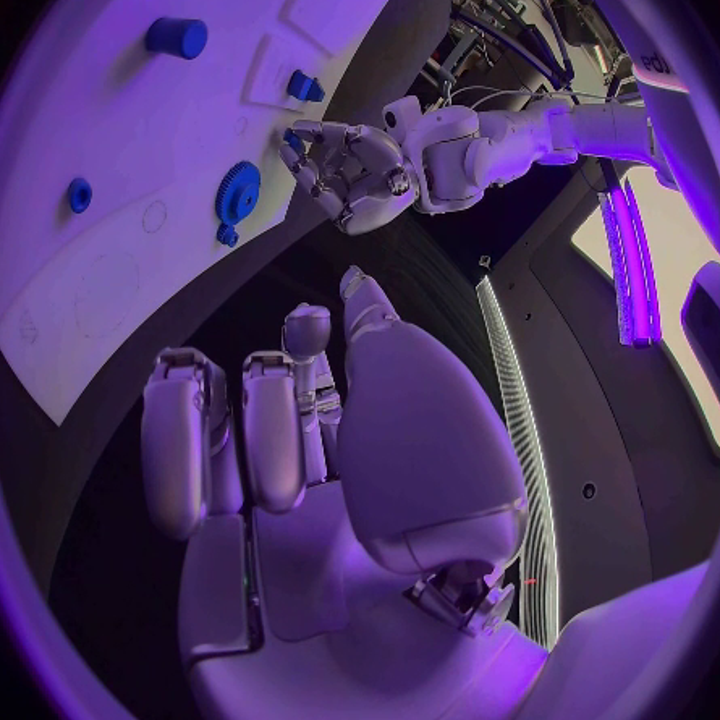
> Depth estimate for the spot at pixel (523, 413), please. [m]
I'd estimate 1.573 meters.
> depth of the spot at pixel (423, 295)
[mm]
That's 1591 millimeters.
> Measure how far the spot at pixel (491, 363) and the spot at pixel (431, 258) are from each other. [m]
Around 1.092 meters.
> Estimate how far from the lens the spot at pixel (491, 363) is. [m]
Its depth is about 2.011 meters.
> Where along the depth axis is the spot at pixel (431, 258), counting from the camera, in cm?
The spot at pixel (431, 258) sits about 214.5 centimeters away.
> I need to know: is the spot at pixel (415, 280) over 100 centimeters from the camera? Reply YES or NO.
YES
